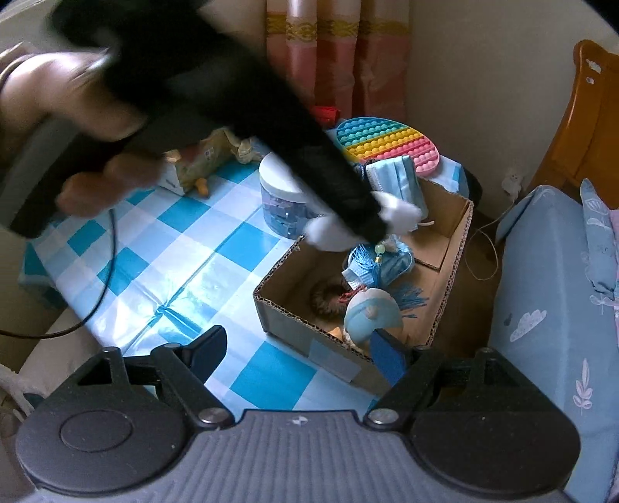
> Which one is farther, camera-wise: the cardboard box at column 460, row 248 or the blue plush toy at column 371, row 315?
cardboard box
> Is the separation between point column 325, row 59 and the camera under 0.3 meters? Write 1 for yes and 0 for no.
0
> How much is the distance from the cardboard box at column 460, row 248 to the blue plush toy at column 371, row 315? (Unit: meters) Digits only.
0.120
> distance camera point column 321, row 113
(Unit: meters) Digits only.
0.510
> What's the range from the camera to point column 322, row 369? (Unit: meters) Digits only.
0.246
